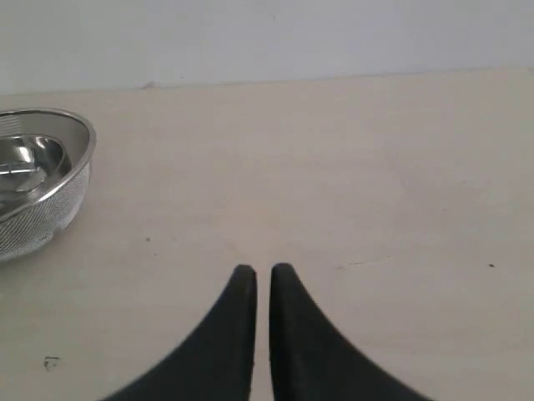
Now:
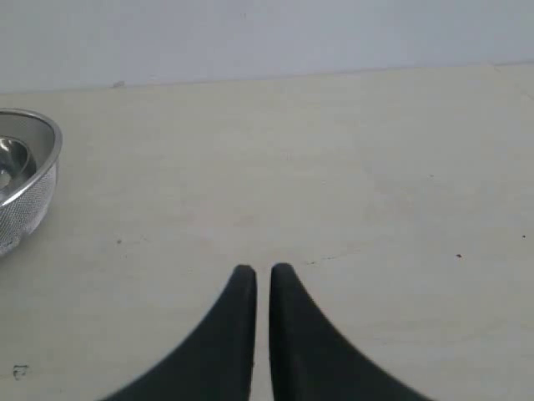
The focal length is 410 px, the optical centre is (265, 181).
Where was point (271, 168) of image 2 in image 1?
[298, 171]
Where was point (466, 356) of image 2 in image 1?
[496, 369]
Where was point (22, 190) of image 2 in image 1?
[57, 187]
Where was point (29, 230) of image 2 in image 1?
[63, 226]
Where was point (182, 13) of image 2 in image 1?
[213, 16]
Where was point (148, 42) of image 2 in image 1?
[179, 44]
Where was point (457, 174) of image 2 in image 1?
[490, 181]
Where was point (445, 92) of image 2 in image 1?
[479, 96]
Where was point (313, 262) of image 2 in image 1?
[338, 267]
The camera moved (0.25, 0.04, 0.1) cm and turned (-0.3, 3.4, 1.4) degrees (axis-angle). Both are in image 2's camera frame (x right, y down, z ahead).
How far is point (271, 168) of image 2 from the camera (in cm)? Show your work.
Match in image 1: (298, 171)
Lens distortion: small
Without the rotation = (298, 171) rotated by (0.3, -3.4, -1.4) degrees = (273, 168)
Shift in x = 273 - 271 = 2 px, too small to triangulate
Depth by eye ~ 47.4 cm
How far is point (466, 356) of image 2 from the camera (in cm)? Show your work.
Match in image 1: (496, 369)
Lens distortion: small
Without the rotation = (496, 369) rotated by (0.3, -3.4, -1.4) degrees = (469, 355)
Shift in x = 469 - 466 = 3 px, too small to triangulate
Depth by eye ~ 28.1 cm
